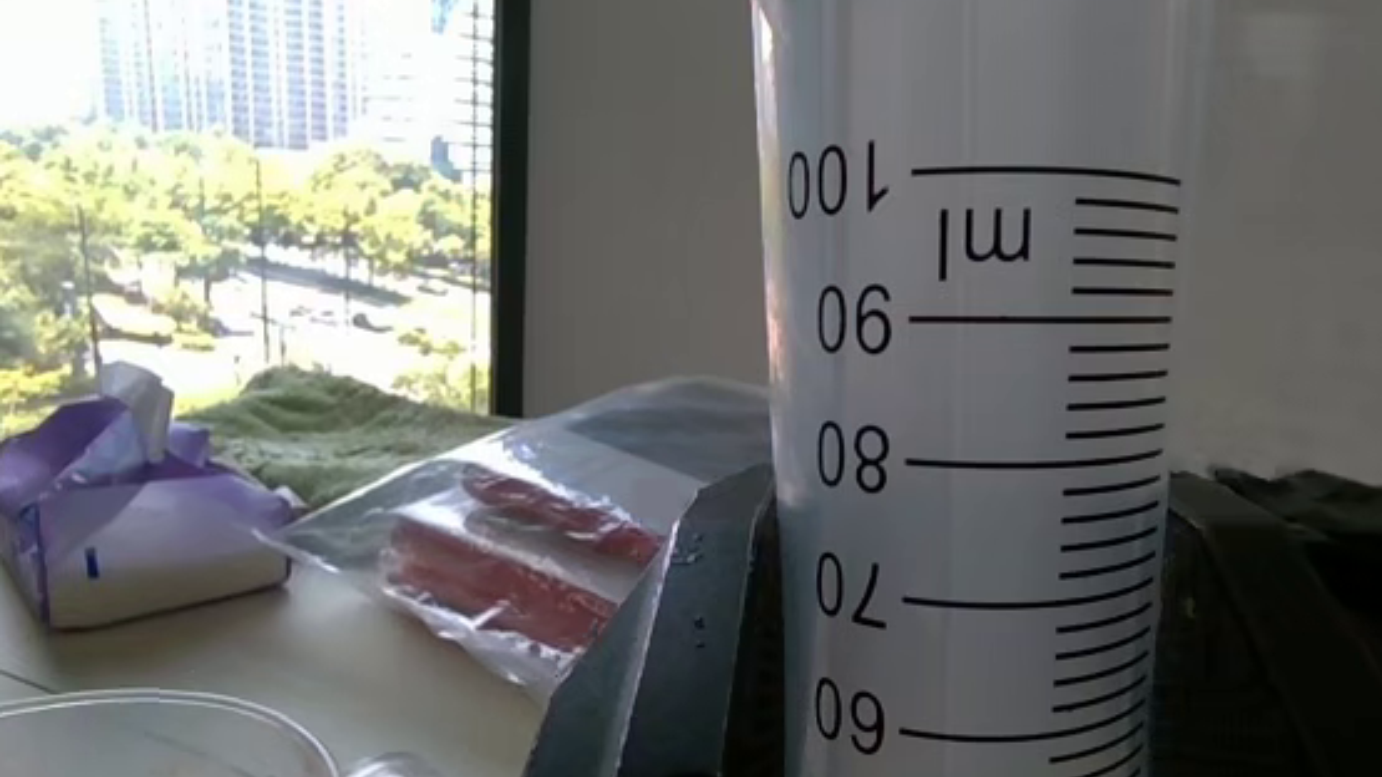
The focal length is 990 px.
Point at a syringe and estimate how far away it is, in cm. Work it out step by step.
Position in the image: (972, 591)
Opposite edges: (773, 438), (1166, 438)
Span in the image = 1166 - 773 = 393 px
Physical span ≈ 3.0 cm
Distance from the camera = focal length · physical span / span in the image = 990 · 3.0 / 393 = 7.6 cm
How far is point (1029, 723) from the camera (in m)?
0.07
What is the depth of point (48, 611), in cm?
41.2
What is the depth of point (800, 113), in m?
0.07
